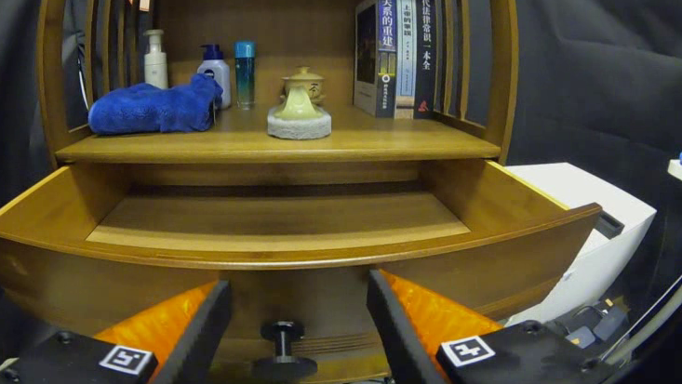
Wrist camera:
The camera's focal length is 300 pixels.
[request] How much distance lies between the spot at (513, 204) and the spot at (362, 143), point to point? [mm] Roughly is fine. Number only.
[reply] 184
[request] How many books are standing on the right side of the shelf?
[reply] Three books
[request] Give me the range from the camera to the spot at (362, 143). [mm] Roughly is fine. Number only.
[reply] 316
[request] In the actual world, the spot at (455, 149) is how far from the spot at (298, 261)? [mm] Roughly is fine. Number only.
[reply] 249
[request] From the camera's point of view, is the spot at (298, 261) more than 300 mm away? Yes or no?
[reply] No.
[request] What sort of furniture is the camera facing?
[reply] A wooden cabinet with an open drawer
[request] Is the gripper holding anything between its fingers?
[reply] No, the gripper's fingers are open with nothing held between them.
